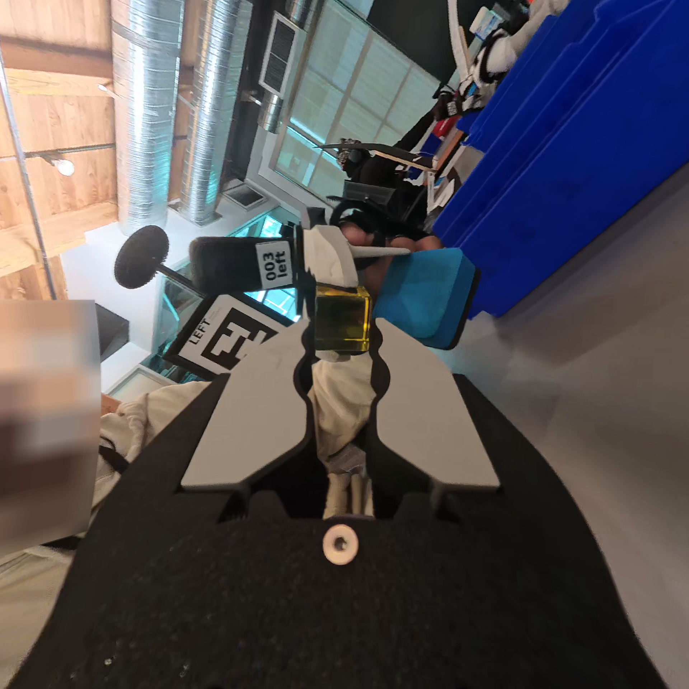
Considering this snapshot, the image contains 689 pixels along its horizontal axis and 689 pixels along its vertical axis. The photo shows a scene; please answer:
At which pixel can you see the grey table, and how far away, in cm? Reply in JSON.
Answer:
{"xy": [596, 373], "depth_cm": 21.1}

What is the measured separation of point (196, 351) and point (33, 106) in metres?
3.014

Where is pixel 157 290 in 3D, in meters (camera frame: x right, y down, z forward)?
(-2.018, -0.583, 3.123)

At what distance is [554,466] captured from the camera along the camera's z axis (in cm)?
20.2

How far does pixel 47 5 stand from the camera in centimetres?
194.0

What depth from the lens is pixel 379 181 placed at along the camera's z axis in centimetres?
183.7

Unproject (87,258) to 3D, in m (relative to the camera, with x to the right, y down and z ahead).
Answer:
(-2.663, -0.892, 2.989)

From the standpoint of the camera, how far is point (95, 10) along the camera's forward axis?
7.159ft

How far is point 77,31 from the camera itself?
2.159 meters

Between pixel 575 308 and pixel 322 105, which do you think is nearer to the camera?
pixel 575 308

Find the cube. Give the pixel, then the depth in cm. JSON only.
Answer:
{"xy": [343, 322], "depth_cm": 13.3}

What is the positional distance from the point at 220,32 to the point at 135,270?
7.810 feet

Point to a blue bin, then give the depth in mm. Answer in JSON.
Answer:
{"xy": [581, 149], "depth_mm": 237}

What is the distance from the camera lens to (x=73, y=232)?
9.031 feet

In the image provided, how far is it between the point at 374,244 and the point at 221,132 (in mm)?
3905

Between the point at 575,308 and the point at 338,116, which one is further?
the point at 338,116

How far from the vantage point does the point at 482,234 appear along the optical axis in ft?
0.954

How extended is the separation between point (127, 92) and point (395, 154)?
8.221ft

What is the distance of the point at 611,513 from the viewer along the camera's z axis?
0.527 ft

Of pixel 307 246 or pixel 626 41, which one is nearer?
pixel 307 246
